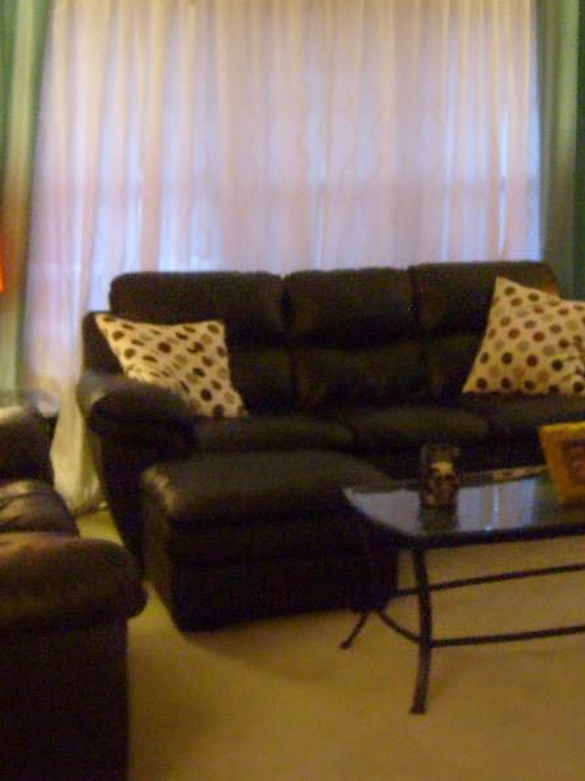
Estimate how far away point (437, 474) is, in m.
3.905
